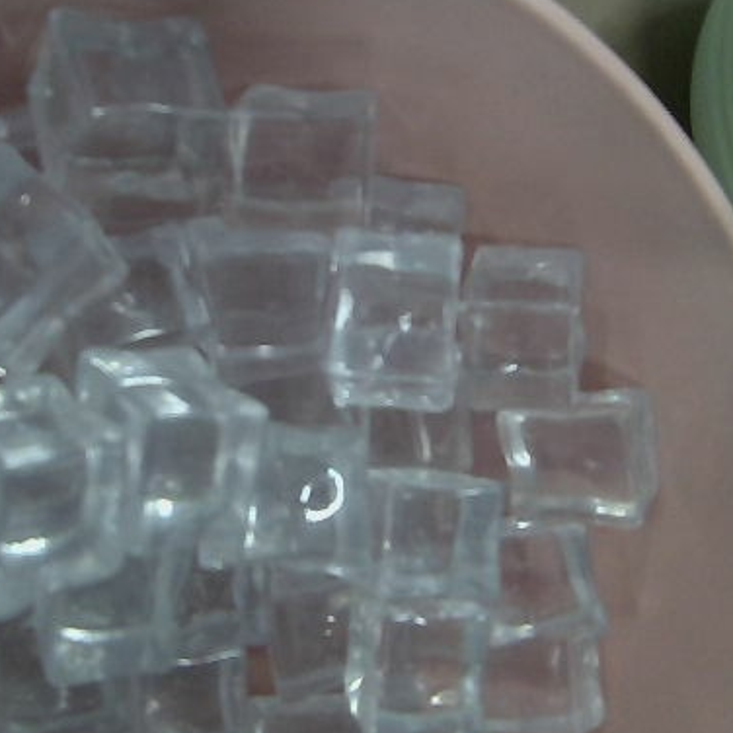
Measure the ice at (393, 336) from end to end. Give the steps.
Actual size ≈ 2.8 cm
Endpoints: (390, 407), (399, 235)
Apparent size = √((399 - 390)² + (407 - 235)²) = 172 px
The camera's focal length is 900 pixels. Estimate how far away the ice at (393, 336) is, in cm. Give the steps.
Distance = focal length × actual size / apparent size = 900 × 2.8 / 172 = 14.7 cm
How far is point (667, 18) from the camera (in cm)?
26.7
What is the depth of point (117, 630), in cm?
13.6
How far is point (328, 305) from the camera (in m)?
0.144
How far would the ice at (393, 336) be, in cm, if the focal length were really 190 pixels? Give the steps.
Distance = focal length × actual size / apparent size = 190 × 2.8 / 172 = 3.1 cm
